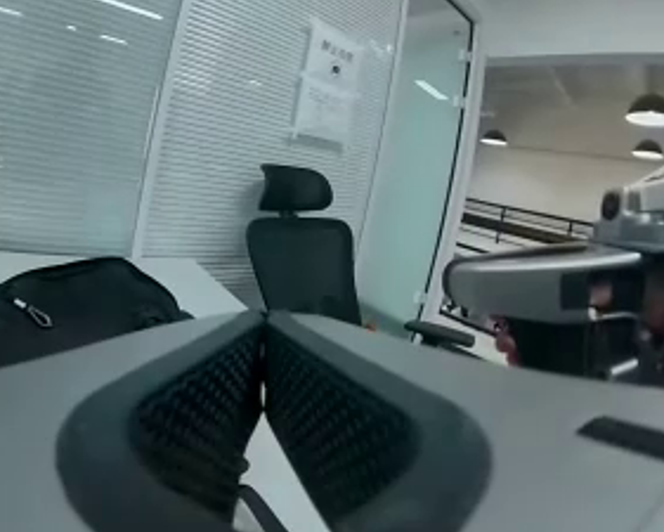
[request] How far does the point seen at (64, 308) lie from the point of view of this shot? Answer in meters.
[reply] 0.48 meters
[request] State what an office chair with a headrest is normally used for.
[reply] It is normally used for sitting on at a desk, with support for the back and head.
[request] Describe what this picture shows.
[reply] A wrist or gripper camera looks past two dark, textured gripper fingers at an office with light tables, a black bag, a black office chair and glass partitions with blinds.
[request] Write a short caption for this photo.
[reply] A gripper's view of an office with a black chair by a glass wall.
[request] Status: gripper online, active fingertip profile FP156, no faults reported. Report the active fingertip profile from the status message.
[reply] The active fingertip profile is FP156.
